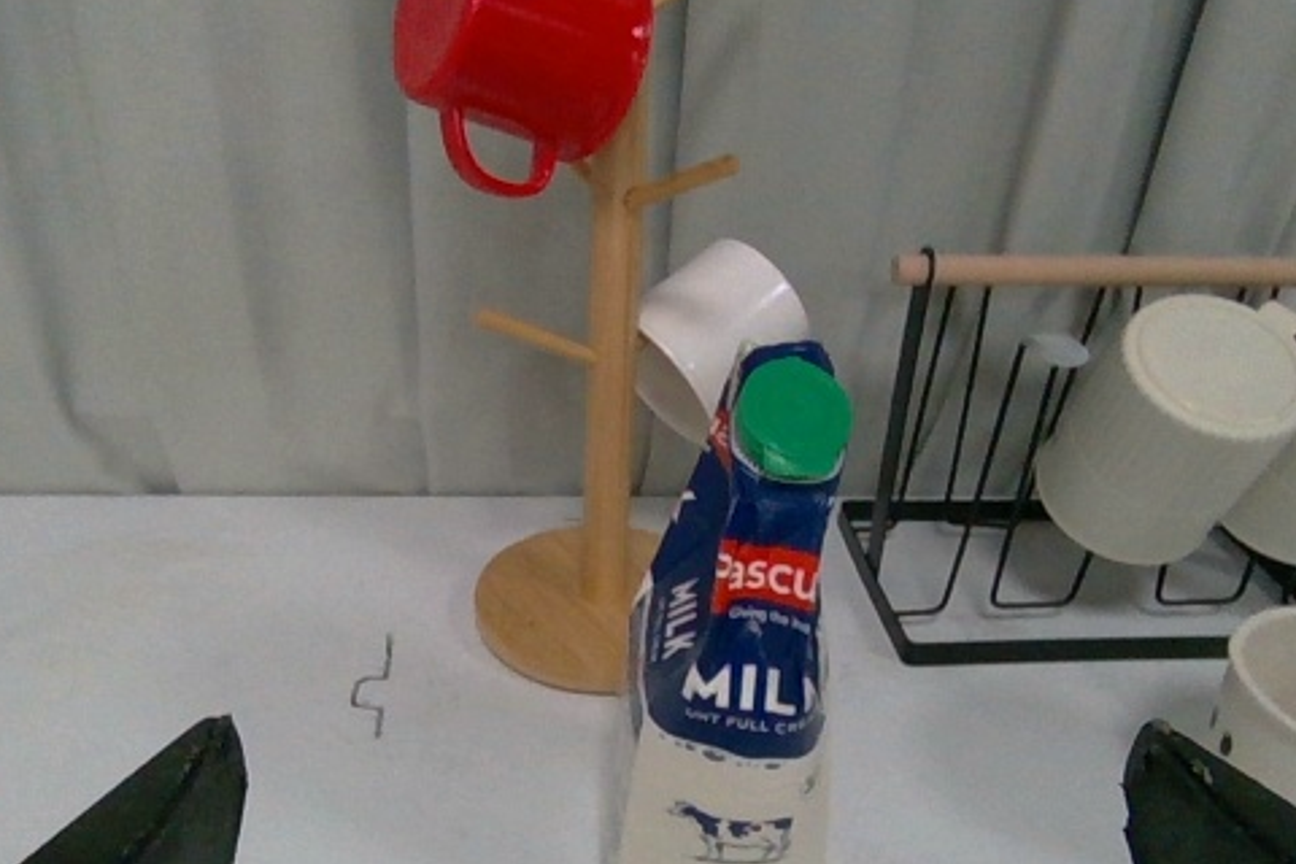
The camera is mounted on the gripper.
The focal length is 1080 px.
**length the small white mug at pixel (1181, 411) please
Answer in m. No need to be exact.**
Roughly 0.13 meters.

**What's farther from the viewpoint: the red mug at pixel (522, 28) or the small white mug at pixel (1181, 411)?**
My answer is the small white mug.

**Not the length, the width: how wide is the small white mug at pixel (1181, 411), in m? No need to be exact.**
Just about 0.08 meters.

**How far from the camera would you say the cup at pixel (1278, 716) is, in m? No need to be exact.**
Its depth is about 0.36 meters.

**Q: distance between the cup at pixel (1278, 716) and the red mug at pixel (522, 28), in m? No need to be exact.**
approx 0.34 meters

